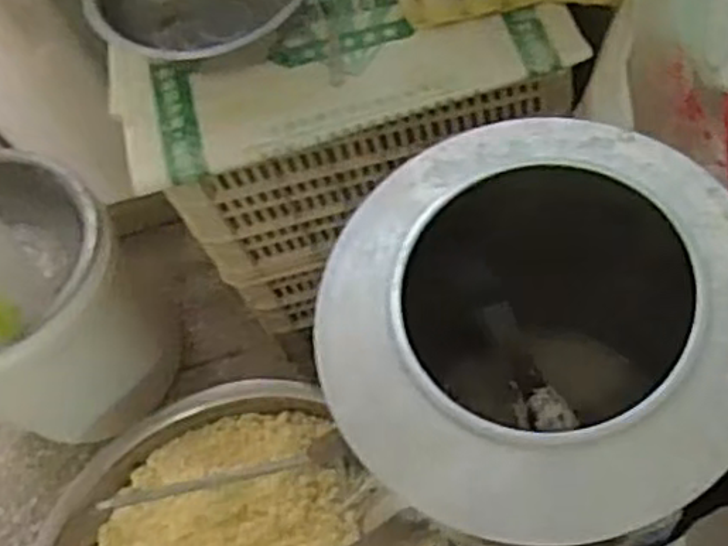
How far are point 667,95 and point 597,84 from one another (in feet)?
0.264

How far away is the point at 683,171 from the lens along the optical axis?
696 mm

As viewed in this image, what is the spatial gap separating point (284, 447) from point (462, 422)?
68.9 cm

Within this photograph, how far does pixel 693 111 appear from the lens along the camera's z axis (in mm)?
967

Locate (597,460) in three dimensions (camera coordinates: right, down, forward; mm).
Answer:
(167, 132, 611)

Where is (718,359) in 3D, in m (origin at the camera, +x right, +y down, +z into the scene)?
(0.258, 0.064, 0.606)

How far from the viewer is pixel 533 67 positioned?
97.4cm

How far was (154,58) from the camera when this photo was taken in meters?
1.055

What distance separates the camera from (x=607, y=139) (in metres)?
0.734

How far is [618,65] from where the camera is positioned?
3.017 feet

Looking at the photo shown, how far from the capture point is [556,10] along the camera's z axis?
3.237ft

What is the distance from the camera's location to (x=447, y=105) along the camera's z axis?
3.264 ft

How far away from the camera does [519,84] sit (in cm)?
98.8

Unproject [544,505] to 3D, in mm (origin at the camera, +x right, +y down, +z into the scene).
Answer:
(130, 163, 617)

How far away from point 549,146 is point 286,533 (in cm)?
73.5

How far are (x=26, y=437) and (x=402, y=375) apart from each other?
104.3cm

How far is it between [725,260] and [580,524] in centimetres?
22.6

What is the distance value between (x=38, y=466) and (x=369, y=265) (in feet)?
3.258
